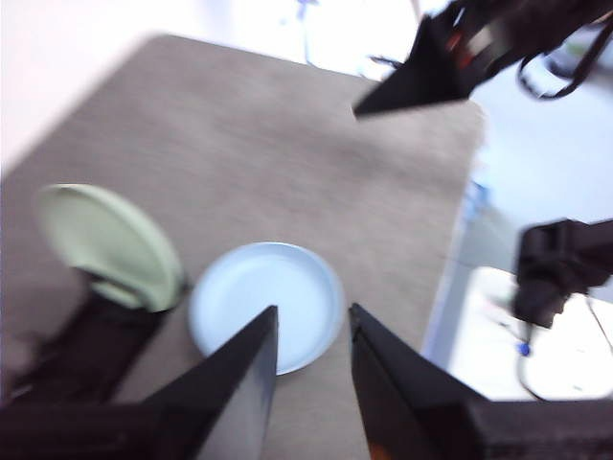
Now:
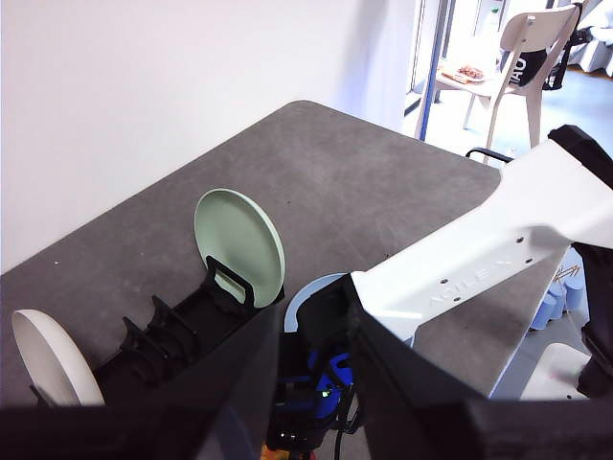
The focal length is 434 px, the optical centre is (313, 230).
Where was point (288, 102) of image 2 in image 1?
[143, 39]
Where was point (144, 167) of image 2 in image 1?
out of view
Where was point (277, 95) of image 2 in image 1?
[125, 35]
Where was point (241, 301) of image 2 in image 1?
[134, 307]
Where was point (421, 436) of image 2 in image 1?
on the gripper
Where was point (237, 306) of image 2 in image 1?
[130, 314]
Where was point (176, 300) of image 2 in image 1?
[57, 324]
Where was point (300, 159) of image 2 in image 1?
[171, 112]
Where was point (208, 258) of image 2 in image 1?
[74, 269]
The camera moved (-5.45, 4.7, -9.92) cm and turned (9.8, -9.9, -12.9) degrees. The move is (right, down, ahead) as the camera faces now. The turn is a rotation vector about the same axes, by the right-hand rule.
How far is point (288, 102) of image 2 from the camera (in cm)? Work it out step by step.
Same point in image 1: (143, 39)
Lens distortion: small
With the camera's turn undone = (143, 39) rotated by (-9.8, 9.9, 12.9) degrees = (265, 106)
Parallax in x = 265 - 288 = -23 px
Pixels from centre = 265 - 313 = -48 px
Depth = (focal length × move right - pixels from centre × move ahead) / parallax = (434 × (-5.45) - (-48) × (-9.92)) / (-23) = (-2365.3 - 476.16) / (-23) = -2841.46 / (-23) = 123.5 cm
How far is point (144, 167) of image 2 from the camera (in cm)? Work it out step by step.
Same point in image 1: out of view, so can't triangulate
Depth by eye ≈ 93.3 cm
